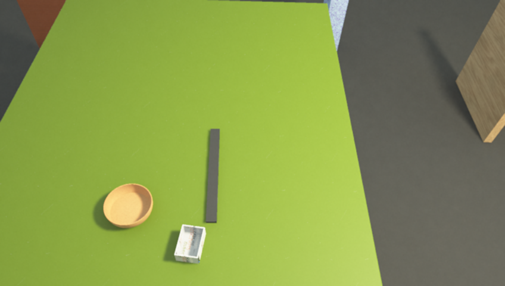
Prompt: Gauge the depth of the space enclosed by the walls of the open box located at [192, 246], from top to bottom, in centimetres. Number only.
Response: 2.7

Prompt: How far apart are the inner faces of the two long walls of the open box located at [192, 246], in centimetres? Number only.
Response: 4.6

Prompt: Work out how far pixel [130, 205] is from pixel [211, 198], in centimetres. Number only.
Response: 19.2

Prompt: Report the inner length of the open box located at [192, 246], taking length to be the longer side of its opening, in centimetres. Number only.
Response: 6.7

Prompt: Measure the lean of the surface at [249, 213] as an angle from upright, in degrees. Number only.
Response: 90

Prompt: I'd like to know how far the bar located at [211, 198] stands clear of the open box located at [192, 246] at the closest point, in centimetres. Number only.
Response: 2.6

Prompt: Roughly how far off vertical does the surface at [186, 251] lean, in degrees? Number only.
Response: 90

